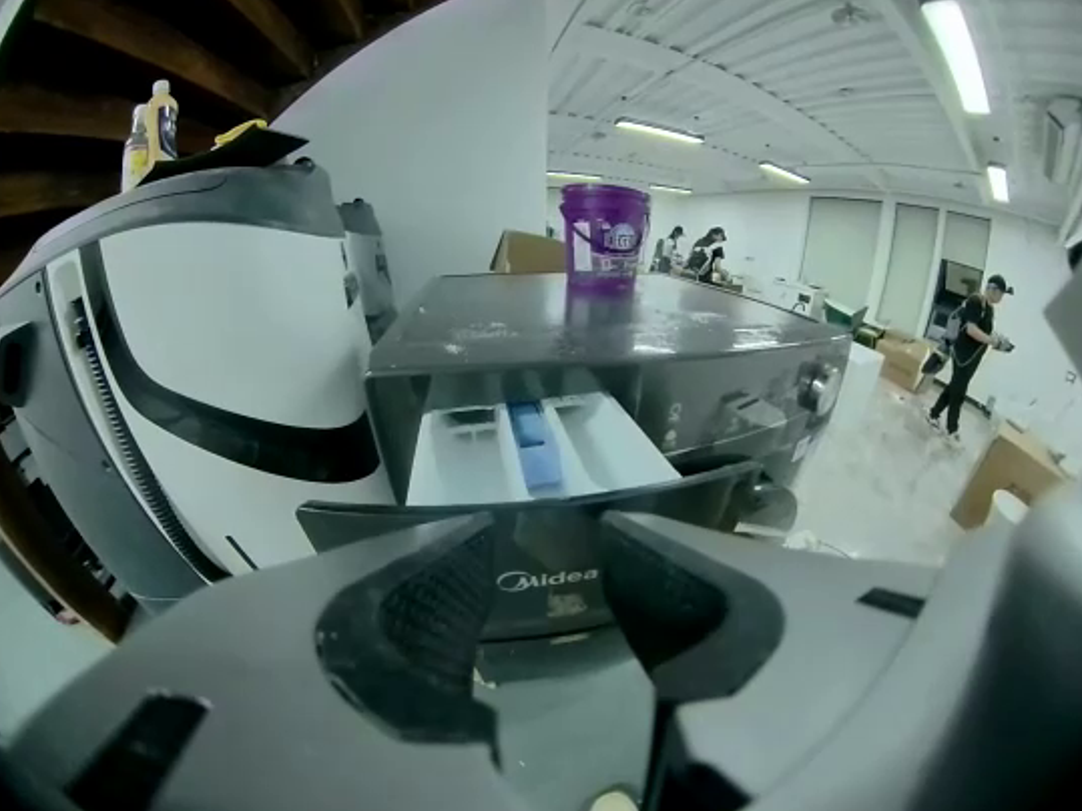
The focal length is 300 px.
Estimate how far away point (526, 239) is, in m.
1.238
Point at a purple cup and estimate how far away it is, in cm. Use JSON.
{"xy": [603, 233], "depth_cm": 50.2}
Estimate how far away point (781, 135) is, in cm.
270.0
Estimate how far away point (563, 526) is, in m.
0.120
